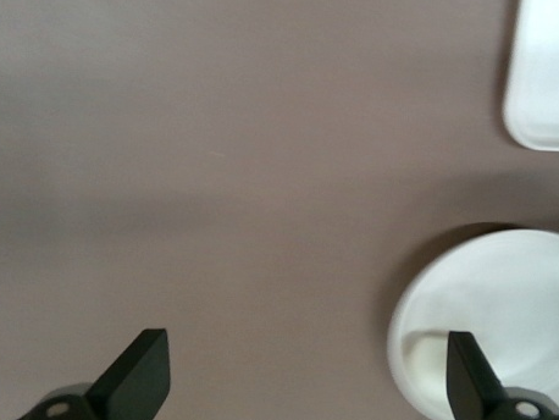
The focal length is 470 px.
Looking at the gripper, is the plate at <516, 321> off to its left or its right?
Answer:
right
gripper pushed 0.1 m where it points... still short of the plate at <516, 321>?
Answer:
yes
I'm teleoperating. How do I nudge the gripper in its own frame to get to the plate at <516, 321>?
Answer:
right: 0.172 m / down: 0.088 m / forward: 0.254 m
